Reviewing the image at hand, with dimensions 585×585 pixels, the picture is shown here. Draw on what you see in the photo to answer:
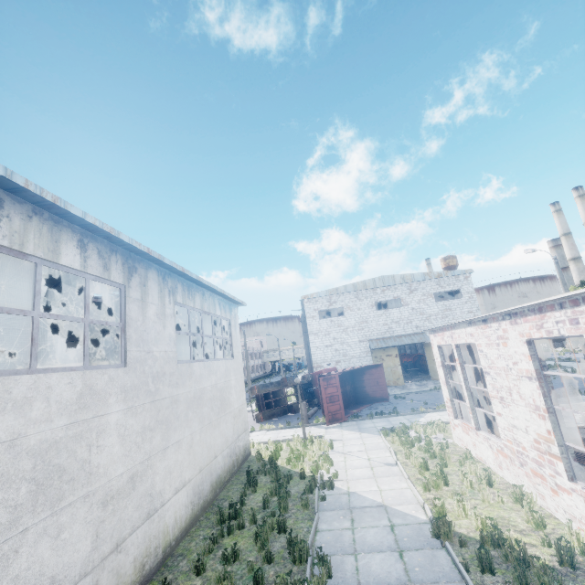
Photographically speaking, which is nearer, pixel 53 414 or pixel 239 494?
pixel 53 414

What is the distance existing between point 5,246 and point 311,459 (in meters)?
12.9

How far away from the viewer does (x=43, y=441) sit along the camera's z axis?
4930 millimetres

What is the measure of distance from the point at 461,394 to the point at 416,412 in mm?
6629

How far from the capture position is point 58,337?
17.9 meters

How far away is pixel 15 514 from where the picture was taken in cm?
436

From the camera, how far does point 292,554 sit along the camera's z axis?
6734 mm

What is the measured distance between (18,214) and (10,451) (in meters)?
3.87

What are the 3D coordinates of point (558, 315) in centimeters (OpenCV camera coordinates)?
(548, 48, 602)

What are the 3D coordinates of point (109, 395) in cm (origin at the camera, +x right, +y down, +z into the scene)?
(-407, 228, 650)

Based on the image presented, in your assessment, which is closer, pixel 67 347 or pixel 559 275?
pixel 67 347

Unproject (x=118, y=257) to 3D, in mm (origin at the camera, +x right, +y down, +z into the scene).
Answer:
(-4476, -905, 7520)

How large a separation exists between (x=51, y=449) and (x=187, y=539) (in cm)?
553

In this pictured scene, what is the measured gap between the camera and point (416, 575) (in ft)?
19.4

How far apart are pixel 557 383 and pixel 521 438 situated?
20.3m

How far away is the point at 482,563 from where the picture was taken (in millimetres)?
5754

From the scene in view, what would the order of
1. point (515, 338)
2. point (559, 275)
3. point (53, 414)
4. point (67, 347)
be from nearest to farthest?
point (53, 414)
point (515, 338)
point (67, 347)
point (559, 275)

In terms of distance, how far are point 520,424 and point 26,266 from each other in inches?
591

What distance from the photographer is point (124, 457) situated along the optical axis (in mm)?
6652

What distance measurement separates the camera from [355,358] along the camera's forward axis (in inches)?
1262

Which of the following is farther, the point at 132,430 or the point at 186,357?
the point at 186,357

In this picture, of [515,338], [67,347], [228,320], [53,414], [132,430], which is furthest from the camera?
[67,347]

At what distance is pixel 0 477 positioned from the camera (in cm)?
425
